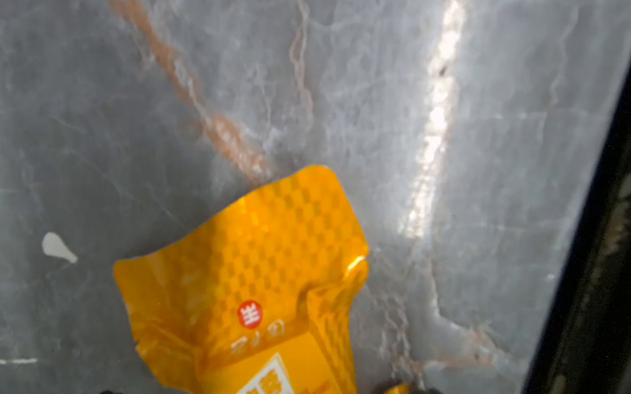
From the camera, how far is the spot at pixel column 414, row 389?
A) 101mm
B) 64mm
A) 101mm
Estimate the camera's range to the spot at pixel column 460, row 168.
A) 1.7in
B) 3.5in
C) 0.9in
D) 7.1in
B) 3.5in
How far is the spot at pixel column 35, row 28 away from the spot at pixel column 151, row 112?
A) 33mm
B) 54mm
A) 33mm
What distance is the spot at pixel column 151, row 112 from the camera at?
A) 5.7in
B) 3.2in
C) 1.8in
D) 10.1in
B) 3.2in
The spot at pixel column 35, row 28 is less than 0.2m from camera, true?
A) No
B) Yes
B) Yes
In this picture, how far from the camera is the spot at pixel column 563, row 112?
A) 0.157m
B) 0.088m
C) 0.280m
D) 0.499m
B) 0.088m
